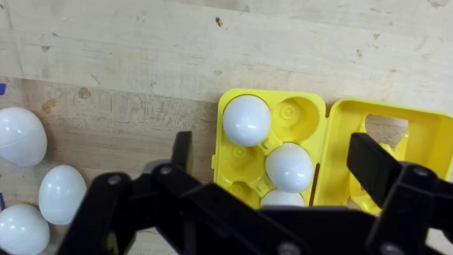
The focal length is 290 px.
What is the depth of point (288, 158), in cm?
27.4
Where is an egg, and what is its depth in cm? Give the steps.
Position in the image: (247, 120)
Endpoints: (246, 94), (246, 146)
Size in the image = 146 - 94 = 52 px
Real size: about 4.7 cm
Depth = focal length * real size / size in the image = 290 * 4.7 / 52 = 26.2 cm
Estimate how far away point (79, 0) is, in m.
0.27
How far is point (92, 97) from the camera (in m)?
0.30
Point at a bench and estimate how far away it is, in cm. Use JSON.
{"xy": [127, 29], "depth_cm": 27.9}
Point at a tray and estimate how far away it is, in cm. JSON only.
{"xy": [298, 122], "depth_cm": 30.3}
